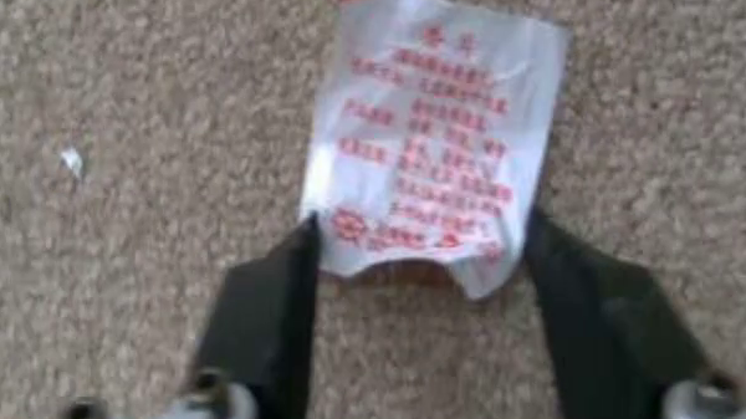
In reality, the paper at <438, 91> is 4.9 cm wide.
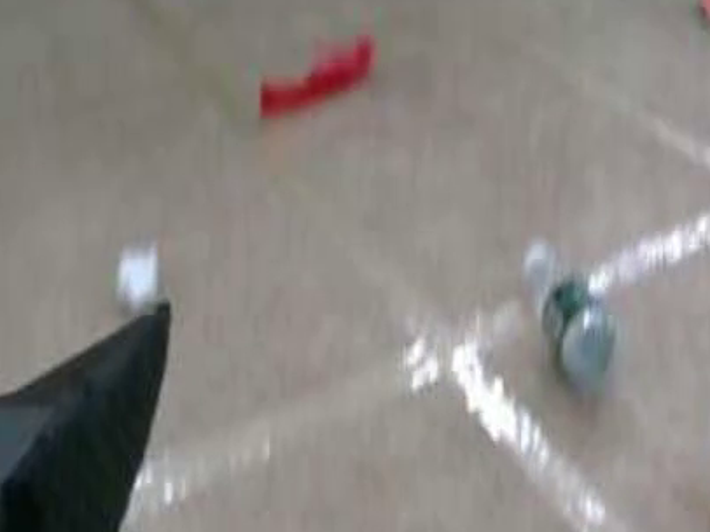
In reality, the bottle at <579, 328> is 6.3 cm wide.
